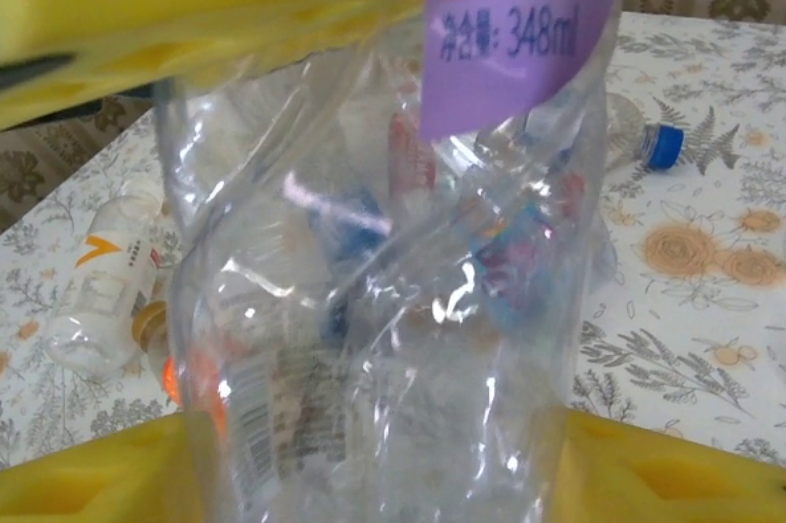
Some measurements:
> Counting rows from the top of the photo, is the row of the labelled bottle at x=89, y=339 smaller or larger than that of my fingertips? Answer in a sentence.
The row number is smaller for the labelled bottle at x=89, y=339.
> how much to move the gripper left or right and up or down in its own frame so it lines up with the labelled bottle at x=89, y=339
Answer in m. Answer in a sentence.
Aligning the claw with the labelled bottle at x=89, y=339 in the gripper frame takes 0.202 m left and 0.155 m down.
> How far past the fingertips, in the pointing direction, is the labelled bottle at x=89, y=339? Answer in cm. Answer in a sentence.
Depth-wise, along the approach, the labelled bottle at x=89, y=339 lies in front of the fingers by 24.3 cm.
